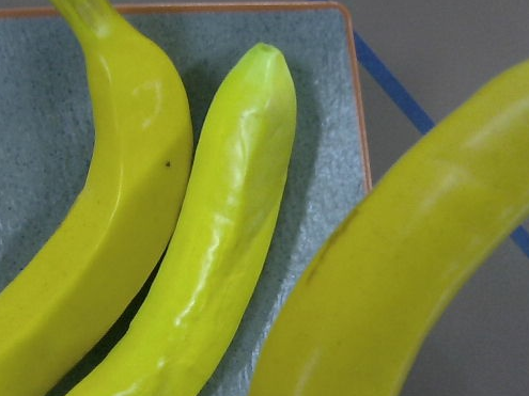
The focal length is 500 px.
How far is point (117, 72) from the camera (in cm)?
19.2
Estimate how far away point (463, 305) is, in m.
0.286
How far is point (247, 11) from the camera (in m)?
0.216
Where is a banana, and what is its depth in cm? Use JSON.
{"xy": [361, 309], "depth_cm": 13.1}
